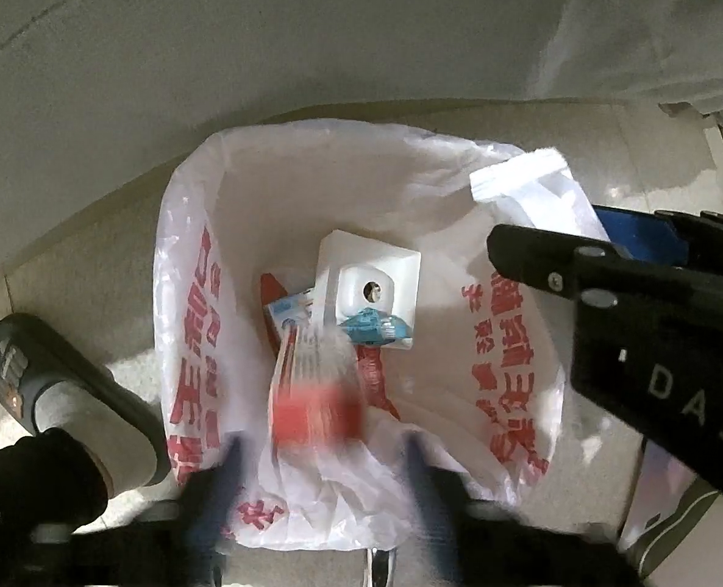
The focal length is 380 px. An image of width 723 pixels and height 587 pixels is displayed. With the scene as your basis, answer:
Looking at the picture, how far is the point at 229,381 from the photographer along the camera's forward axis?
25.1cm

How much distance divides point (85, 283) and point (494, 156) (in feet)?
1.368

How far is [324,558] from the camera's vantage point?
389mm

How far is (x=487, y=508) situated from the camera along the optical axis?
0.080 metres

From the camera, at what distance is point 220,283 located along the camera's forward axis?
25.1 centimetres

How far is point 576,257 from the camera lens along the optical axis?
7.7cm

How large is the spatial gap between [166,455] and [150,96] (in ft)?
1.216

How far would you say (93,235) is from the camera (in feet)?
1.128

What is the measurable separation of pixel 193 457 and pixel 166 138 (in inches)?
6.39

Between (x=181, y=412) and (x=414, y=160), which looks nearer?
(x=181, y=412)

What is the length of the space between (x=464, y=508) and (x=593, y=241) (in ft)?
0.255

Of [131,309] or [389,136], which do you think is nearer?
[389,136]

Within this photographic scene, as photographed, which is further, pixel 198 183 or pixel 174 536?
pixel 198 183

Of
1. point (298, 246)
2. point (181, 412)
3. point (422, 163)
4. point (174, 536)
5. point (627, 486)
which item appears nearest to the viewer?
point (174, 536)

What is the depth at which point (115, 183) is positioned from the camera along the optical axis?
168 millimetres

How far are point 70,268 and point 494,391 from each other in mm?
452

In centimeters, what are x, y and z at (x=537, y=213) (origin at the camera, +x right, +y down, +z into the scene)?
(6.5, -3.1, 12.5)

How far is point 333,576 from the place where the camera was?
39.1cm

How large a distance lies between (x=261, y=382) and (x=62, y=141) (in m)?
0.253

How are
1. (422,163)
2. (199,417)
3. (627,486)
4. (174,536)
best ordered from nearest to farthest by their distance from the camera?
(174,536) → (199,417) → (422,163) → (627,486)

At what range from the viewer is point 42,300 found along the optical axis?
32.6 centimetres

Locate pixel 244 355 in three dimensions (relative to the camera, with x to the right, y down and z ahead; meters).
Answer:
(-0.095, 0.050, 0.290)

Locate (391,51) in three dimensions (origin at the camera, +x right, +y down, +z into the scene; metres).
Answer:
(0.017, -0.116, 0.151)
